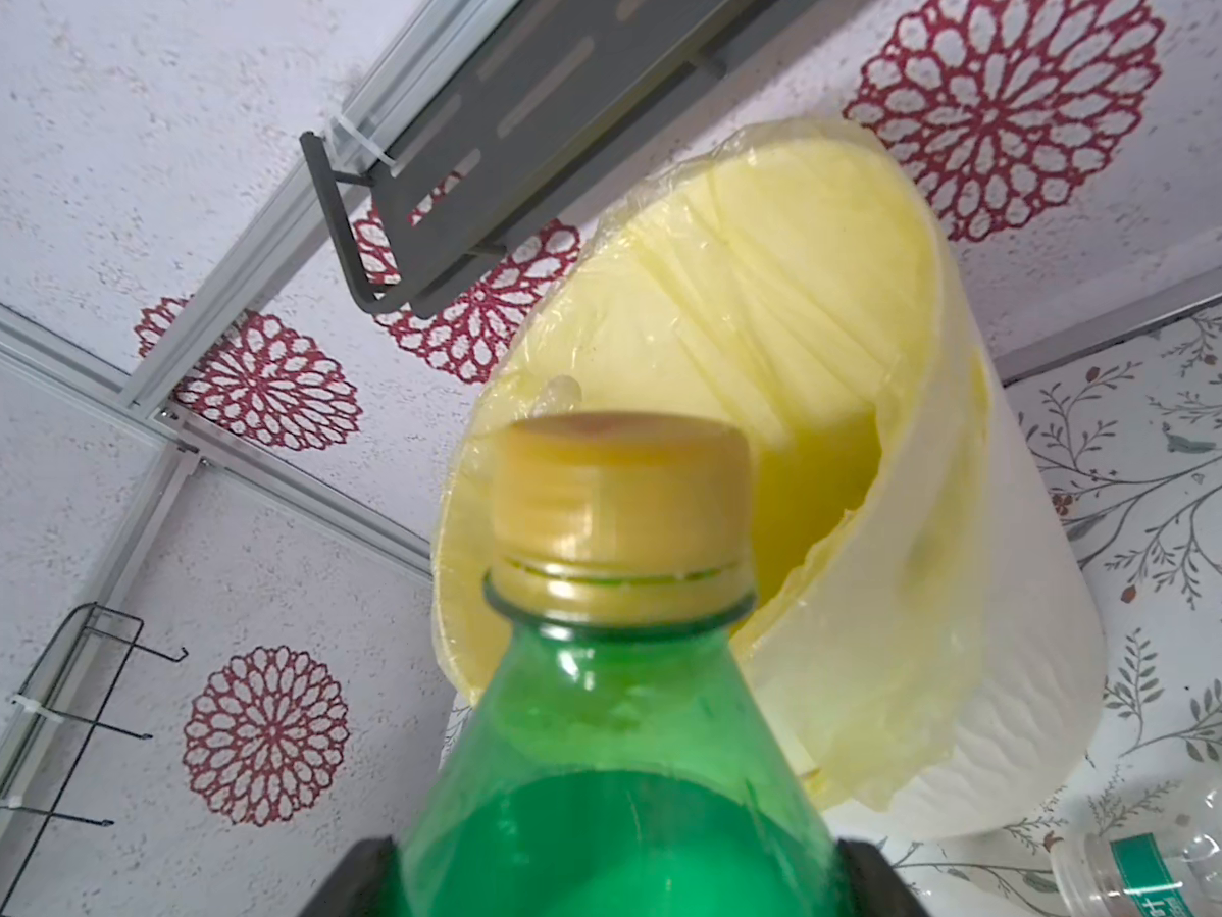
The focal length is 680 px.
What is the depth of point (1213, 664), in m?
0.357
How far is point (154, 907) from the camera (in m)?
0.612
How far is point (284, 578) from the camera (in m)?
0.784
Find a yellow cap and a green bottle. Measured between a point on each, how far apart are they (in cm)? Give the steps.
Yellow cap: at (619, 489), depth ≈ 7.2 cm
Green bottle: at (619, 913), depth ≈ 6.9 cm
Difference in the image plane ≈ 4.0 cm
Depth difference = 7.2 − 6.9 = 0.3 cm
Straight-line distance = √(difference in the image plane² + depth difference²) = √(4.0² + 0.3²) = 4.0 cm
